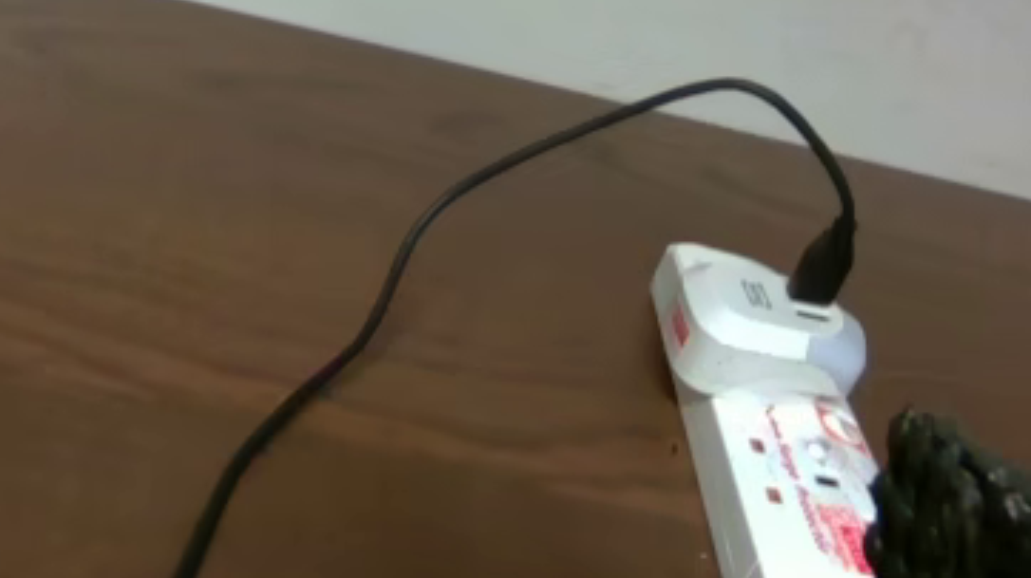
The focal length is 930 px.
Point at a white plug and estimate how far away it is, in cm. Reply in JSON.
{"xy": [767, 351], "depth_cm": 33.9}
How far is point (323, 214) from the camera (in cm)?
43.8
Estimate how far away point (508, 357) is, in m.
0.38
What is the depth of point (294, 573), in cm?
27.4
